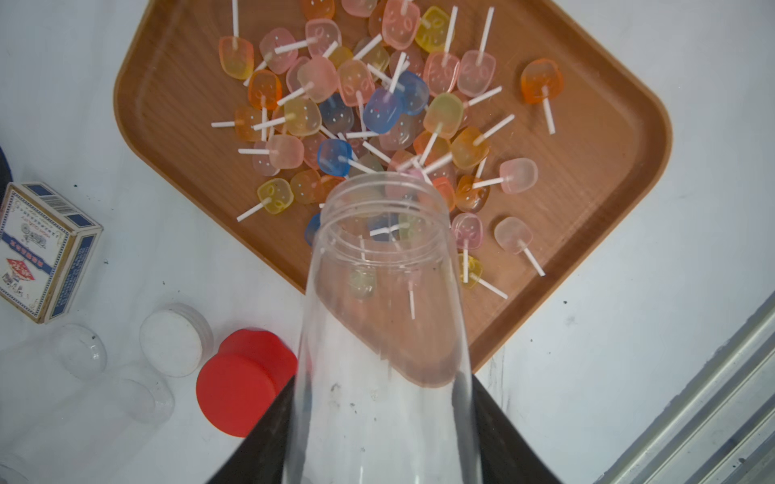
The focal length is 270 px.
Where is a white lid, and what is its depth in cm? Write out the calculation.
Position in the image: (176, 335)
Opposite edges: (150, 364), (200, 314)
Size in the image = sqrt((200 - 150)^2 + (364 - 314)^2) = 71 px
Physical size: about 5.7 cm
Depth = focal length * physical size / size in the image = 270 * 5.7 / 71 = 21.7 cm
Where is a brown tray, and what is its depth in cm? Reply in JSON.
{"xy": [601, 162], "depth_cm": 17.0}
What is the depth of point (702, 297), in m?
0.181
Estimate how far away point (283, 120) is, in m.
0.178
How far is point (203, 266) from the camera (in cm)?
21.5
